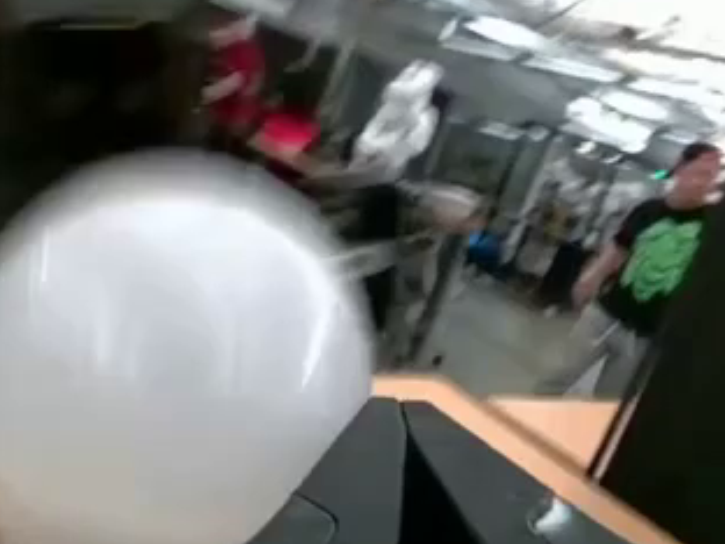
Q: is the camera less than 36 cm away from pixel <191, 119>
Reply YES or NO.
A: YES
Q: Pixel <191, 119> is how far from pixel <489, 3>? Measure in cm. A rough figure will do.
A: 591
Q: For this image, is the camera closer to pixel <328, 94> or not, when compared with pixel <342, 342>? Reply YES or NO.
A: NO
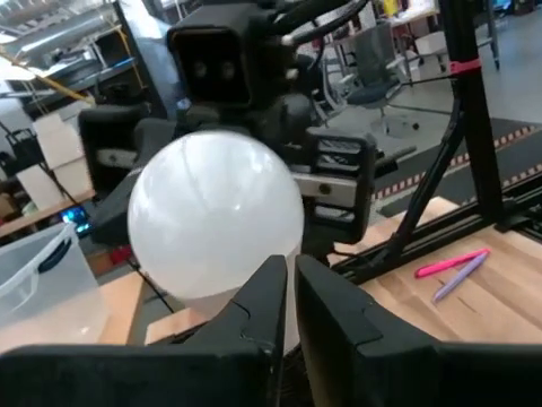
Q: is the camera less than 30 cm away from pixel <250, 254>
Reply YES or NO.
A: YES
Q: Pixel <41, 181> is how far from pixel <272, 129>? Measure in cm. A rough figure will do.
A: 240
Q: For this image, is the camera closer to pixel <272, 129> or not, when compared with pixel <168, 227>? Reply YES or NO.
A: NO
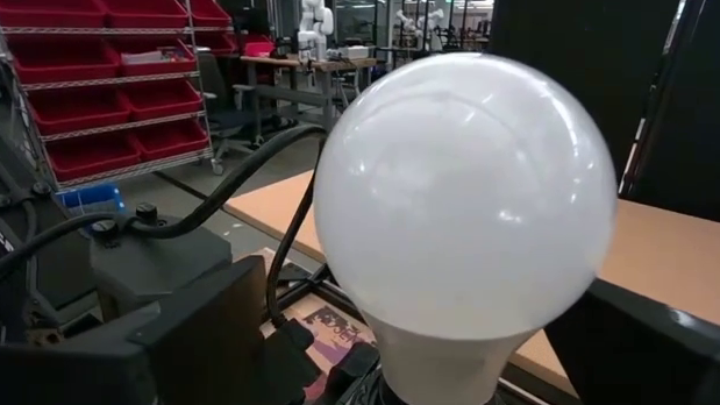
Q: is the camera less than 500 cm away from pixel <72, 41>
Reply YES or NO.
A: YES
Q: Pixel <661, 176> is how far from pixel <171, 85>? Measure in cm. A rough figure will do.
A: 319
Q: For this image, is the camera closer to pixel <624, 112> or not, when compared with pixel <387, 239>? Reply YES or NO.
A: NO
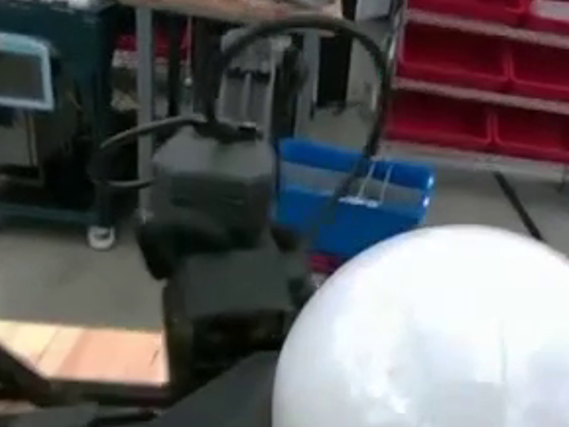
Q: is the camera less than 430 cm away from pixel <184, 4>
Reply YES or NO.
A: YES
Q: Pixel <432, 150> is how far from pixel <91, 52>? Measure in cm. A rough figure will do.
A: 173
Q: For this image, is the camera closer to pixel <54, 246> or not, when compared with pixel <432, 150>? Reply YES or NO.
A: YES
